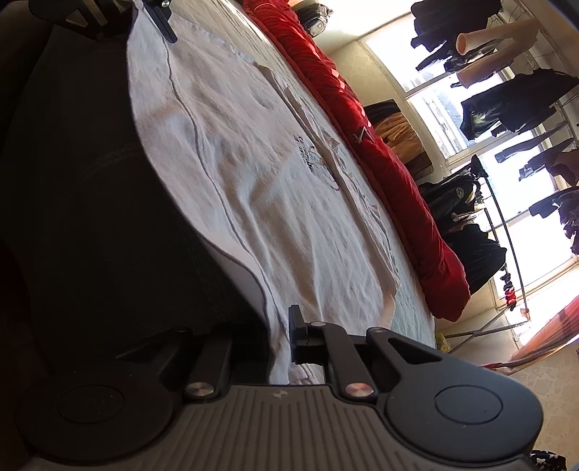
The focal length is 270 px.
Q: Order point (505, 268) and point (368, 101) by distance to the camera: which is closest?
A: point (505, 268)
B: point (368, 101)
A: A
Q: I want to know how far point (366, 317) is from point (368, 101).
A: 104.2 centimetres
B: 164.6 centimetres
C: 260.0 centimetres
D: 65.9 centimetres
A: C
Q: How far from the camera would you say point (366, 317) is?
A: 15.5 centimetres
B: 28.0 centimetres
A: B
